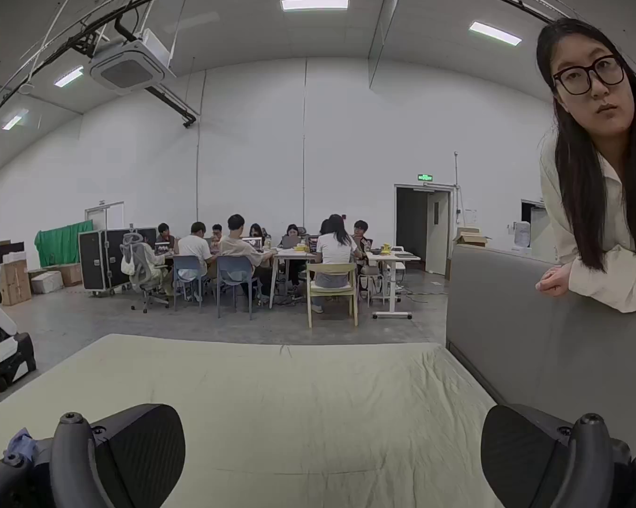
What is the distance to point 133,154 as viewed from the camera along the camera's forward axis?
16.679 ft

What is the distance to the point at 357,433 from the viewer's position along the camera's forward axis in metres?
0.651

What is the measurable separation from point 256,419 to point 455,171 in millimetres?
5614

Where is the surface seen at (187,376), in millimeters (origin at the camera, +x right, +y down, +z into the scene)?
(-550, 490, 942)

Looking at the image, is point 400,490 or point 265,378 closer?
point 400,490

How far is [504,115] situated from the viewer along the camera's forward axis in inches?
176.99

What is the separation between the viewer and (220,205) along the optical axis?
5316 millimetres

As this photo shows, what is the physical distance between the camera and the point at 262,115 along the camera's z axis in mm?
4973

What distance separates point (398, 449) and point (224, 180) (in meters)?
5.525

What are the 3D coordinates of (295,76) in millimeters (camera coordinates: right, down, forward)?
(-500, -3699, 4797)

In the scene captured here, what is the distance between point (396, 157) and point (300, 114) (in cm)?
209.0

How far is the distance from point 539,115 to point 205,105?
24.593 feet

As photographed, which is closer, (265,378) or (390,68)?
(265,378)

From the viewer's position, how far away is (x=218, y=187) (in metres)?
5.251

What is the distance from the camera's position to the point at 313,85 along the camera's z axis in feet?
15.811

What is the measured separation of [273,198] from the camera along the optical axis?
207.27 inches

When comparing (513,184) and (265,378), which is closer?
(265,378)

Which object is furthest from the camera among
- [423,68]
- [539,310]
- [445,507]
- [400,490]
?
[423,68]

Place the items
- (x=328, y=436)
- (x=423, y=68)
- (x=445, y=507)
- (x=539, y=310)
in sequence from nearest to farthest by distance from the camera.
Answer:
(x=445, y=507) < (x=539, y=310) < (x=328, y=436) < (x=423, y=68)

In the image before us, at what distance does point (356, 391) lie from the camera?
876 mm

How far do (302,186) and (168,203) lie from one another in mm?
3010

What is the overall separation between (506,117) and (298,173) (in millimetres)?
4772

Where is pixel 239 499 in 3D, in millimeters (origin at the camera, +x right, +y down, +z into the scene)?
(-188, 542, 409)
